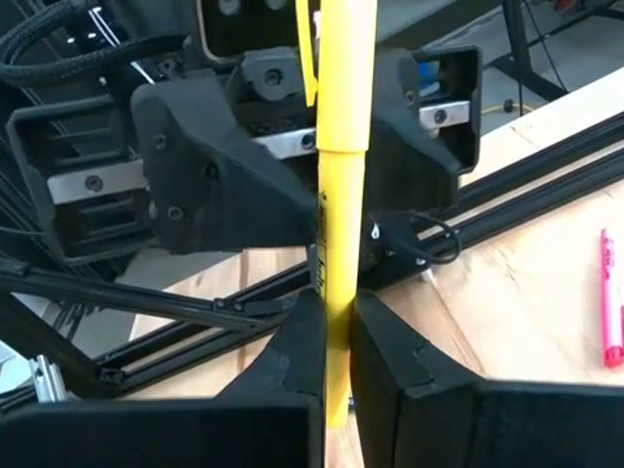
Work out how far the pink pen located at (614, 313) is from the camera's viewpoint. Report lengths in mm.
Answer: About 316 mm.
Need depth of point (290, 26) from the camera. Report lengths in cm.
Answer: About 16.7 cm.
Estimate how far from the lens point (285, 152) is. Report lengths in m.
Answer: About 0.164 m.
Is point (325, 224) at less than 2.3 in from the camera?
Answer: Nope.
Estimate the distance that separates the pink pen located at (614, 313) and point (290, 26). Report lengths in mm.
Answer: About 308 mm.
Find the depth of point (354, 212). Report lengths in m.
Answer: About 0.088 m.
